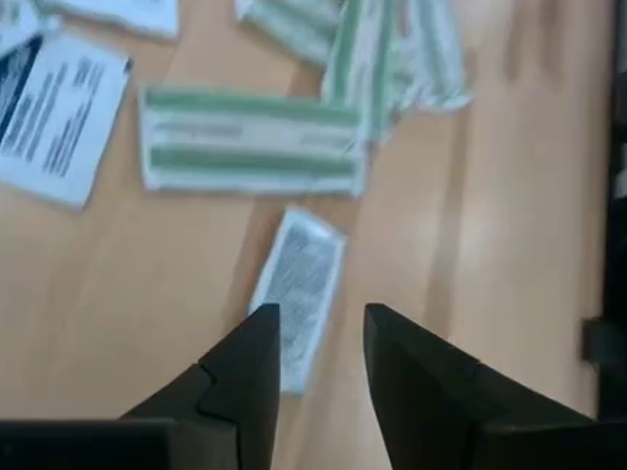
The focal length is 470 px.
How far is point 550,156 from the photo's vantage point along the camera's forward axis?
10.93 inches

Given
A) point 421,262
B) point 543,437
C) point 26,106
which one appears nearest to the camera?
point 543,437

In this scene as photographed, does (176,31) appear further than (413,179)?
No

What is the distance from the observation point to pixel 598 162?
1.019ft

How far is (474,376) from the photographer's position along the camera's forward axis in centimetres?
7.1

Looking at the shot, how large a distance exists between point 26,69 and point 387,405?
12.6cm

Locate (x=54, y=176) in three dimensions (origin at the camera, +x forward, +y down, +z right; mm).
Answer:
(125, -16, -71)

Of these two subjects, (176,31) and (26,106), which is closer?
(26,106)

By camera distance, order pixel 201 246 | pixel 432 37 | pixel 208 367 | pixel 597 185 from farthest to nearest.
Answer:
pixel 597 185, pixel 432 37, pixel 201 246, pixel 208 367

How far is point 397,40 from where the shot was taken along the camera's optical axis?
216mm

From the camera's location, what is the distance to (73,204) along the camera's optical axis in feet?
0.418

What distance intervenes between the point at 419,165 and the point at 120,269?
13.6 centimetres

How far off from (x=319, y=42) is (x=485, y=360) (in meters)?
0.156

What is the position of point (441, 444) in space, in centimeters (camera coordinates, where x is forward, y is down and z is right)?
(6.8, 3.0, 1.8)

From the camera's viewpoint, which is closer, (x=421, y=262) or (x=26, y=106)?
(x=26, y=106)

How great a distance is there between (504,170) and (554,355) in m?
0.100

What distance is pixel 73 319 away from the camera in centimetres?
12.3

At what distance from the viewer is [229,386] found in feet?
0.216

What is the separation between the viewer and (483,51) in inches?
10.02

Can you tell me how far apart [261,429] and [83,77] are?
113 mm

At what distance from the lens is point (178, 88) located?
0.149 meters

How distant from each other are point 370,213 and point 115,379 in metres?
0.112

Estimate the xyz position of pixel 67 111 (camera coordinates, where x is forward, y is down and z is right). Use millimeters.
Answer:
(129, -35, -70)
